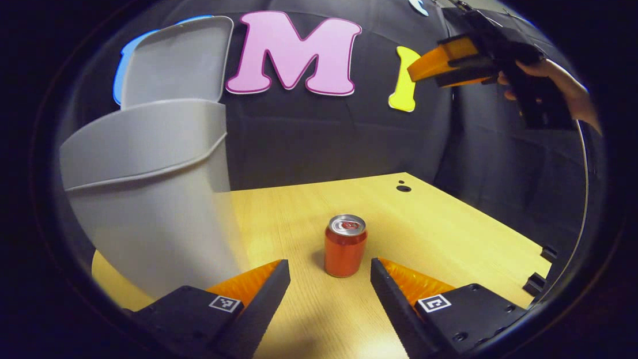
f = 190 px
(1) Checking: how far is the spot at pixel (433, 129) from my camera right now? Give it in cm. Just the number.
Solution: 68.3
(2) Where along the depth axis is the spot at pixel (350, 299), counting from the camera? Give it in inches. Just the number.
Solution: 9.0
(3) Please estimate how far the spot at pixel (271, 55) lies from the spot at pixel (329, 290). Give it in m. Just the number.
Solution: 0.583
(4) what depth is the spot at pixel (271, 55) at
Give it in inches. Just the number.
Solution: 13.9
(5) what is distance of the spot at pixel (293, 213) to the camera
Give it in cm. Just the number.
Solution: 47.3
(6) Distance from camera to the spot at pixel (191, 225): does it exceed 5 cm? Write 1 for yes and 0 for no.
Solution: 1
